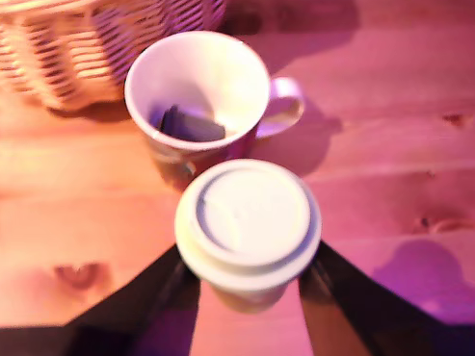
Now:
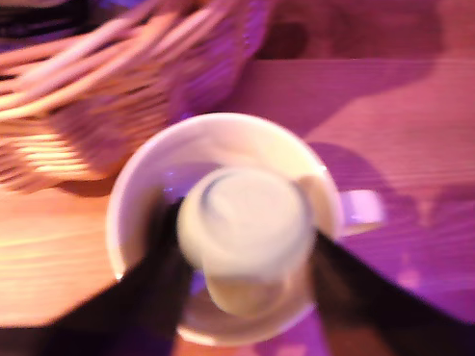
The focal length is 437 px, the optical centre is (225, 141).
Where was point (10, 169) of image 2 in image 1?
[61, 70]
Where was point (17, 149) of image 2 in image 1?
[69, 50]
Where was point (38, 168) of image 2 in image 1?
[78, 73]
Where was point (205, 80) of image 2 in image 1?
[184, 19]
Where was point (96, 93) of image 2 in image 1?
[119, 3]
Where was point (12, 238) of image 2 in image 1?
[51, 149]
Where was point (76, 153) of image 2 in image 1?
[104, 54]
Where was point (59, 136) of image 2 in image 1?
[95, 34]
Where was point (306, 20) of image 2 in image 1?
[260, 10]
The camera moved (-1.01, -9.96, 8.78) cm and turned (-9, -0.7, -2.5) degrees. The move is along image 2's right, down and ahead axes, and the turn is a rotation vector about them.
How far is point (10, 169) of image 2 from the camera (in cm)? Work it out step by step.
In image 1: (61, 70)
Lens distortion: small
With the camera's turn undone = (61, 70) rotated by (9, 0.7, 2.5) degrees = (65, -10)
Parallax in y = -10 - 169 = -179 px
Pixels from centre = -10 - 141 = -151 px
Depth = (focal length * move down - pixels from centre * move ahead) / parallax = (437 * (-9.96) - (-151) * 8.78) / (-179) = (-4352.52 - (-1325.78)) / (-179) = -3026.74 / (-179) = 16.9 cm
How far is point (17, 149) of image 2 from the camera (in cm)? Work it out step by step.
In image 1: (69, 50)
Lens distortion: small
With the camera's turn undone = (69, 50) rotated by (9, 0.7, 2.5) degrees = (73, -31)
Parallax in y = -31 - 149 = -180 px
Pixels from centre = -31 - 141 = -172 px
Depth = (focal length * move down - pixels from centre * move ahead) / parallax = (437 * (-9.96) - (-172) * 8.78) / (-180) = (-4352.52 - (-1510.16)) / (-180) = -2842.36 / (-180) = 15.8 cm
